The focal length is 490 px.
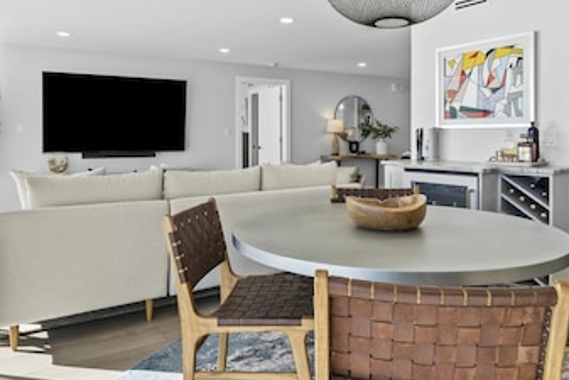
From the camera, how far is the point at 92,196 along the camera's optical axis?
275 cm

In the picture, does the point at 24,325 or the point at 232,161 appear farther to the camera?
the point at 232,161

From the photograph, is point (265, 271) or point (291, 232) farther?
point (265, 271)

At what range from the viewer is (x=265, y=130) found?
8.34 m

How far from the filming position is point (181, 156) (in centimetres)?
741

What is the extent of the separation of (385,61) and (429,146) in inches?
135

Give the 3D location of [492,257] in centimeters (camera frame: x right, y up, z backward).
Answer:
(57, -18, -134)

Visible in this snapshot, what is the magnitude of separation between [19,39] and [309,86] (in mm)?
4434

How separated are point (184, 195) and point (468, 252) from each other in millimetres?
1981

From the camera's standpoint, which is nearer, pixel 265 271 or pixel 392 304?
pixel 392 304

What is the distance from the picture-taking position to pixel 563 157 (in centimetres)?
335

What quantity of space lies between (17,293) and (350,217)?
5.81 ft

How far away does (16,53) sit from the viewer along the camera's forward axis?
6.20 metres

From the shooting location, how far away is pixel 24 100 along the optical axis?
632 cm

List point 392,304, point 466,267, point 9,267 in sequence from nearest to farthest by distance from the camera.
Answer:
point 392,304 < point 466,267 < point 9,267

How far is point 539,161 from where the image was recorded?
3395 mm

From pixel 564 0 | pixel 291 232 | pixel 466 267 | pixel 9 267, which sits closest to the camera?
pixel 466 267

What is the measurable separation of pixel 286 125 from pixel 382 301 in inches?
286

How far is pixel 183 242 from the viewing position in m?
1.66

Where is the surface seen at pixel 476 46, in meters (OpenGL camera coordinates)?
(1.57, 1.17, -3.81)

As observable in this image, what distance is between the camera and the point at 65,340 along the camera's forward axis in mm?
2674

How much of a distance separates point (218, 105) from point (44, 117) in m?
2.47

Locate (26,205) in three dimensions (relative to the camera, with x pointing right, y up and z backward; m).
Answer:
(-1.39, -0.07, -2.69)
